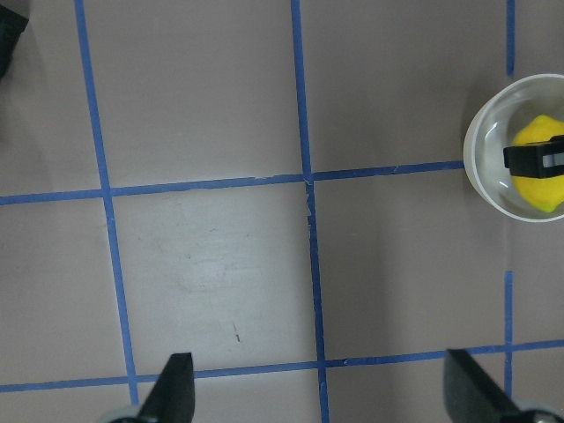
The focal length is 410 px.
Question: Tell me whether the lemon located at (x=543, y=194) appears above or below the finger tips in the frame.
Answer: above

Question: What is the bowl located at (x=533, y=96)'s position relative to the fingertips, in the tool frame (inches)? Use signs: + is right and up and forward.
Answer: [10.4, 6.1, 12.5]

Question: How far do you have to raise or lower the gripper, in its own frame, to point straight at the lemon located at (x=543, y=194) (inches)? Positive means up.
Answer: 1.8

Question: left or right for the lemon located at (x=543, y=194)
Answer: right

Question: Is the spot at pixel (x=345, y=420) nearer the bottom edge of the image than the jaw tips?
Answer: yes

